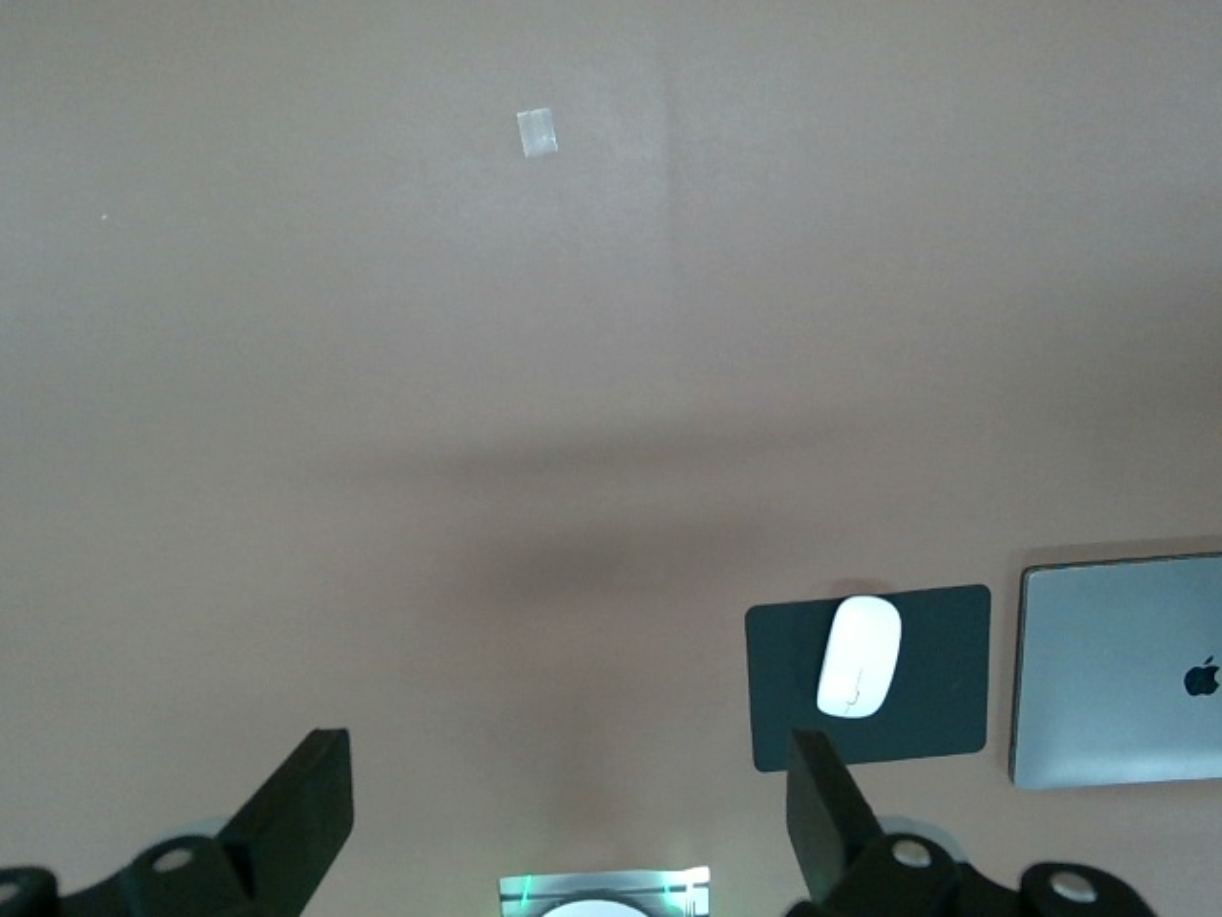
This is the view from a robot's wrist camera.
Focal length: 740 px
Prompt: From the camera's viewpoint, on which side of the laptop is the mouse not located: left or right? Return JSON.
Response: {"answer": "right"}

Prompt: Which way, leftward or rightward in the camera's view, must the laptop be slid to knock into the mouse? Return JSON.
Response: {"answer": "leftward"}

